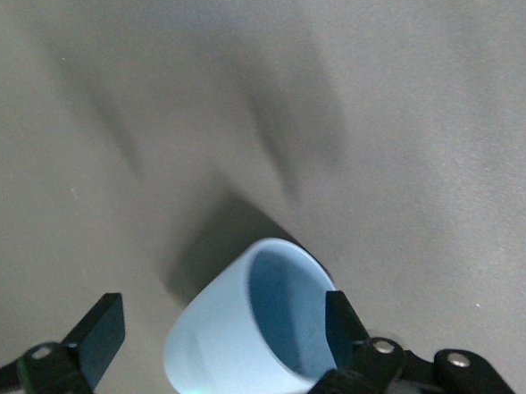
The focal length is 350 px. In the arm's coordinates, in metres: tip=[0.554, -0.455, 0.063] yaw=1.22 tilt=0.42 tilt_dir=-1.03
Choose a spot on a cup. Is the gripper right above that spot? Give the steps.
Cup: pixel (245, 331)
Going straight down, the gripper lands at: (228, 307)
Offset right in the image ≈ 0.010 m
Offset up in the image ≈ -0.005 m
Image right, in the arm's axes = (cos(yaw), sin(yaw)) = (cos(1.22), sin(1.22)) = (0.344, 0.939)
Image up, in the arm's axes = (-sin(yaw), cos(yaw)) = (-0.939, 0.344)
Move = offset right × image right + offset up × image up = 0.010 × (0.344, 0.939) + (-0.005) × (-0.939, 0.344) = (0.008, 0.008) m
New position = tip + move = (0.554, -0.455) + (0.008, 0.008) = (0.562, -0.447) m
Distance to move = √(0.008² + 0.008²) = 0.011 m
Lined up (within 0.02 m)? 0.011 < 0.02, so yes
